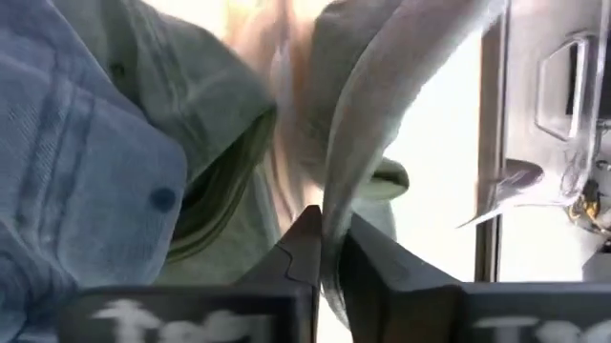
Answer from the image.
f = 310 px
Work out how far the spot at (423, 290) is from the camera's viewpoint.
49 mm
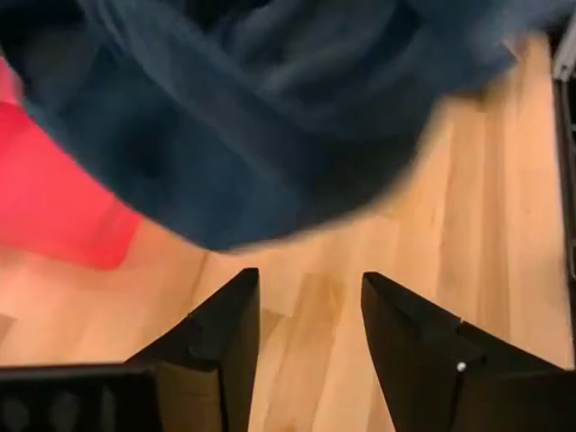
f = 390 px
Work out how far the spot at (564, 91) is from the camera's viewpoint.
547 mm
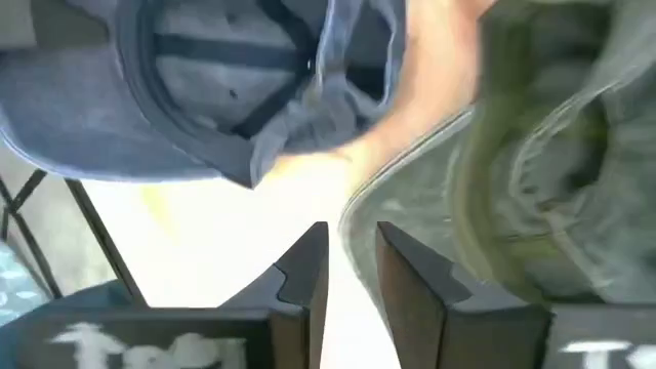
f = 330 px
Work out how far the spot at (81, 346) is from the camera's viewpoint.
34 mm
